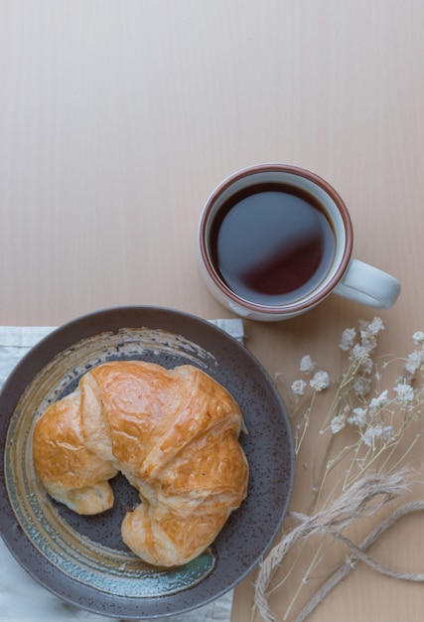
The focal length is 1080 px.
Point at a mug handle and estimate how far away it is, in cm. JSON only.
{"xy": [368, 285], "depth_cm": 59.6}
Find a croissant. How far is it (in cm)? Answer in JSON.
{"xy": [148, 454], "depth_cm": 60.5}
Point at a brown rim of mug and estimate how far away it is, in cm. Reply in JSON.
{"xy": [292, 305], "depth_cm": 61.0}
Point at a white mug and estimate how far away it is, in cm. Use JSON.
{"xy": [283, 245], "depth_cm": 62.9}
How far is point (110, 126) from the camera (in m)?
0.67
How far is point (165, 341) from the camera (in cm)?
65.4
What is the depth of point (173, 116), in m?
0.67
